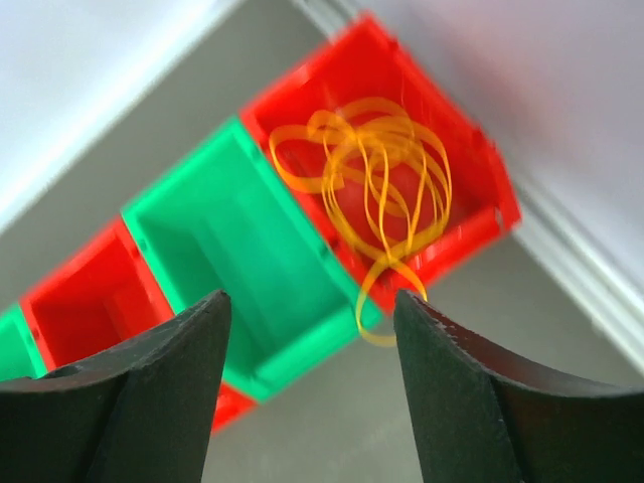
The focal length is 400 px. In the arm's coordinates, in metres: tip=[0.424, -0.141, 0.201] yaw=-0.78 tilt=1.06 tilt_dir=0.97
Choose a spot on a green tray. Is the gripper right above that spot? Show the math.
Green tray: at (219, 223)
Where the gripper would land: (371, 304)
Offset right in the image ≈ -0.150 m
Offset up in the image ≈ 0.074 m
Image right, in the arm's axes = (cos(yaw), sin(yaw)) = (cos(-0.78), sin(-0.78)) = (0.711, -0.703)
Image up, in the arm's axes = (-sin(yaw), cos(yaw)) = (0.703, 0.711)
Move = offset right × image right + offset up × image up = -0.150 × (0.711, -0.703) + 0.074 × (0.703, 0.711) = (-0.055, 0.158) m
New position = tip + move = (0.424, -0.141) + (-0.055, 0.158) = (0.369, 0.017) m
Length of the move = √((-0.055)² + 0.158²) = 0.167 m
Lined up (within 0.02 m)? 0.167 ≥ 0.02, so no
